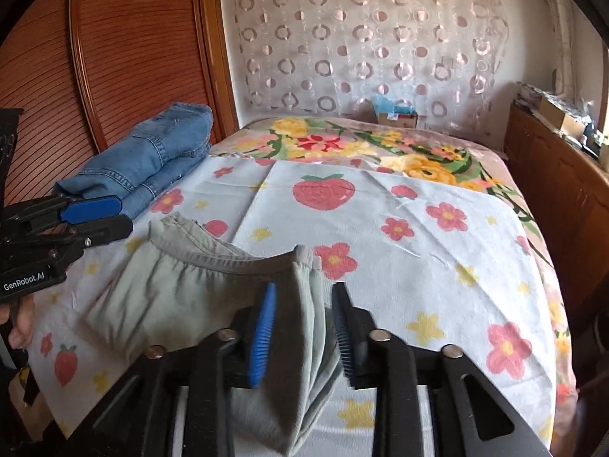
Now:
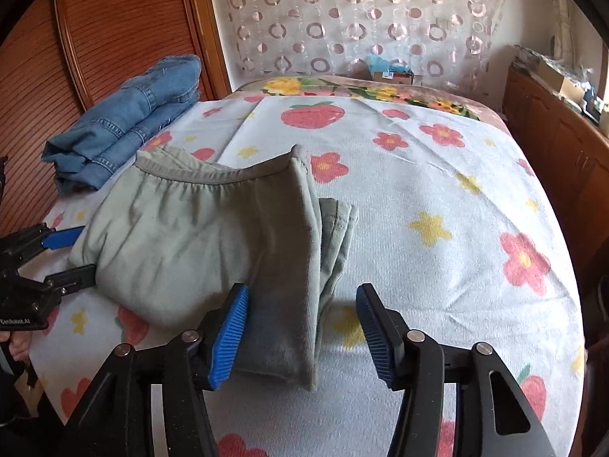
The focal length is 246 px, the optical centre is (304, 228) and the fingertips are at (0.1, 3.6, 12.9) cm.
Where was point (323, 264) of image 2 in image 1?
[324, 369]
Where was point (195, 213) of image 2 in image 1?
[211, 298]
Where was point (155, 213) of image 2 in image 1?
[172, 293]
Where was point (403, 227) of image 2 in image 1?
[402, 327]
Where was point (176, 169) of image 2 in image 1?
[191, 251]
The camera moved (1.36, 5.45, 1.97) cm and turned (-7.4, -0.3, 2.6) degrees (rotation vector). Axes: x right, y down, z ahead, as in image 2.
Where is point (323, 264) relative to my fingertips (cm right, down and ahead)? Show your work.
Match in image 1: (324, 369)
Lens distortion: too large to triangulate
Estimated depth: about 13.8 cm
Right of the camera = (x - centre x) * depth / focal length = (323 - 304) * 13.8 / 246 = 1.1 cm
Down from the camera = (y - centre y) * depth / focal length = (264 - 228) * 13.8 / 246 = 2.0 cm
From the fingertips = (right, down, depth) - fingertips = (1.1, 2.0, 13.8) - (0.1, 3.6, 12.9) = (1.0, -1.6, 0.9) cm
Between the fingers? maybe
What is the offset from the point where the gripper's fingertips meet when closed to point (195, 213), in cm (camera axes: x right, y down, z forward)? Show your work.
Match in image 1: (211, 298)
Lens distortion: too large to triangulate
Estimated depth: about 16.1 cm
Right of the camera: about -7.7 cm
Down from the camera: about -1.1 cm
From the fingertips = (right, down, depth) - fingertips = (-7.7, -1.1, 16.1) - (0.1, 3.6, 12.9) = (-7.8, -4.7, 3.2) cm
Between the fingers? no
